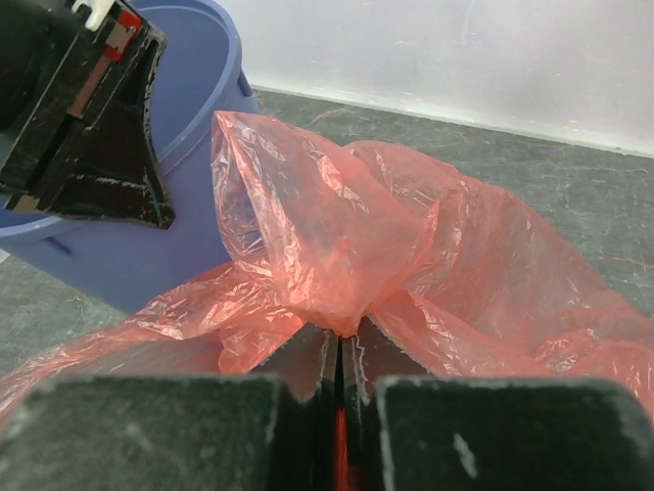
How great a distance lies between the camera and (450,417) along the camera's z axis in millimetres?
31

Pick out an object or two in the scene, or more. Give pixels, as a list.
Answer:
- trash bag [395,235]

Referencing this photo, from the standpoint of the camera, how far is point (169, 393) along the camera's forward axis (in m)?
0.034

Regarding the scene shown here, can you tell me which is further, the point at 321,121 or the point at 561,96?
the point at 321,121

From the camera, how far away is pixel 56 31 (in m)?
0.177

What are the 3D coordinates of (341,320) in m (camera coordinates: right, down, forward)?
(0.004, 0.018, 0.106)

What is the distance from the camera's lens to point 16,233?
0.254 meters

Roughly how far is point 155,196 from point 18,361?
0.419 m

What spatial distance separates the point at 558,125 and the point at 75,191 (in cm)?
61.1

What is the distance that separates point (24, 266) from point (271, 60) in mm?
519

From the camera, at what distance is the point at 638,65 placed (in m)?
0.510

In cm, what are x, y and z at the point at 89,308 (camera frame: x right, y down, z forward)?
(-29.8, 7.9, 56.5)

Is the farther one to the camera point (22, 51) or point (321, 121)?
point (321, 121)

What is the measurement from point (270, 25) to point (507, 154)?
0.451 m

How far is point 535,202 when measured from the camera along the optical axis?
21.11 inches

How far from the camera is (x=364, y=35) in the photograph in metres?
0.674

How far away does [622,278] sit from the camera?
1.473 ft

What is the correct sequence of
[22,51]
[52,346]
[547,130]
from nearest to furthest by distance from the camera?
1. [22,51]
2. [52,346]
3. [547,130]
